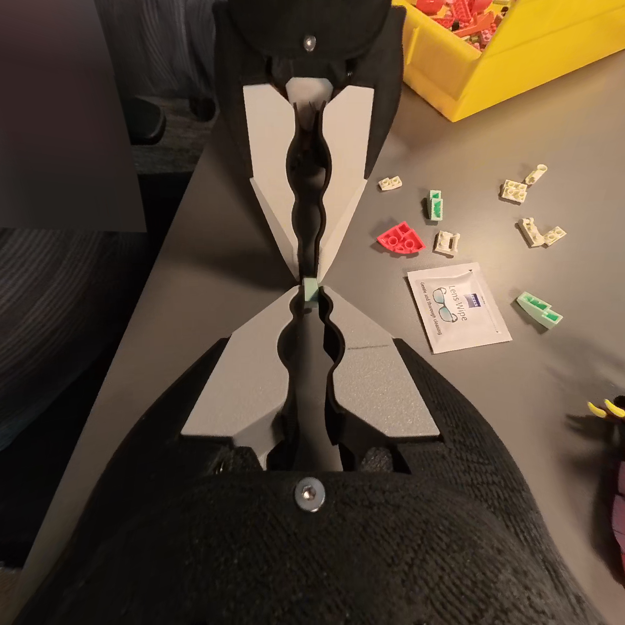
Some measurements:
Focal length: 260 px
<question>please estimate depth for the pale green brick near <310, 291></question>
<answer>It's 0.157 metres away.</answer>
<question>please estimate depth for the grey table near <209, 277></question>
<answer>It's 0.174 metres away.</answer>
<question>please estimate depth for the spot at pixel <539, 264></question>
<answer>It's 0.181 metres away.</answer>
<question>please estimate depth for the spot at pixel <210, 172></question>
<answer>It's 0.209 metres away.</answer>
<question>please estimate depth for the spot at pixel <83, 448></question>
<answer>It's 0.135 metres away.</answer>
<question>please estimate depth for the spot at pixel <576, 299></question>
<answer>It's 0.171 metres away.</answer>
